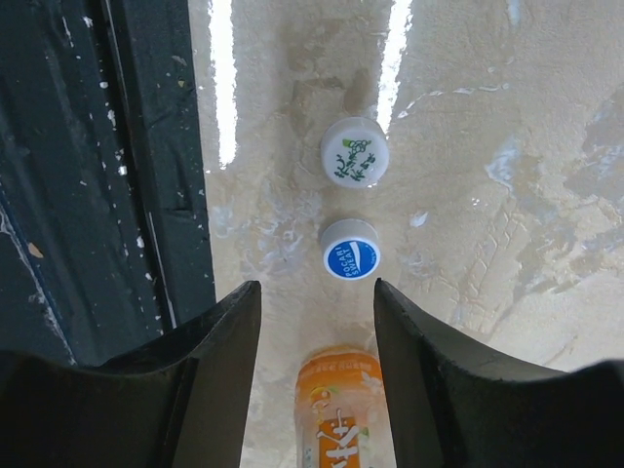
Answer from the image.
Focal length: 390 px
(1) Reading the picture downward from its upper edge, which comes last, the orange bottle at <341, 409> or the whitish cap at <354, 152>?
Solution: the orange bottle
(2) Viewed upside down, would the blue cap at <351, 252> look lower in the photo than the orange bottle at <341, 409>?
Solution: yes
